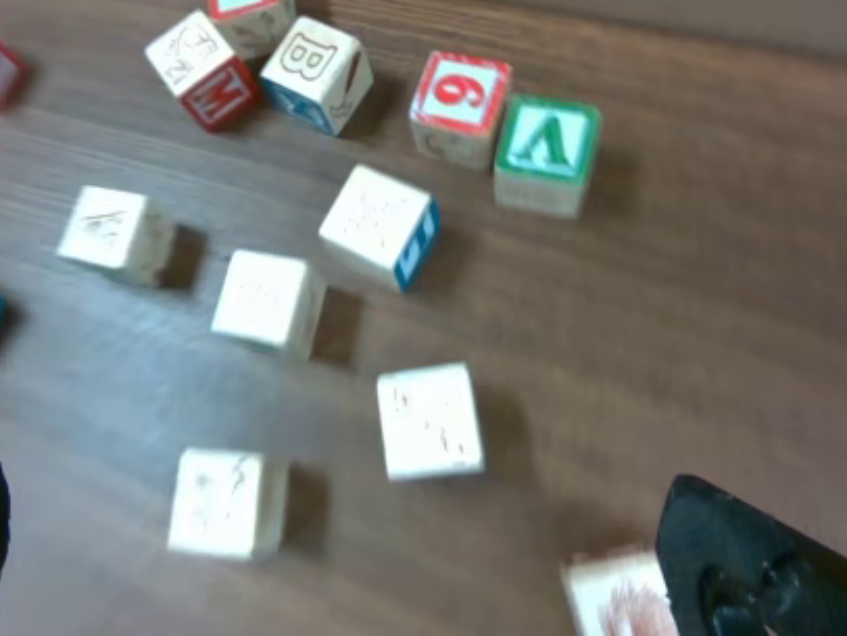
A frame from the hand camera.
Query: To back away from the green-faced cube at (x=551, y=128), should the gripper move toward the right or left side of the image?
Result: Left.
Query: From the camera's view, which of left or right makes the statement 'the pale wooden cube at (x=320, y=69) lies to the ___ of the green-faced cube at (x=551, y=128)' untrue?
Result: Right.
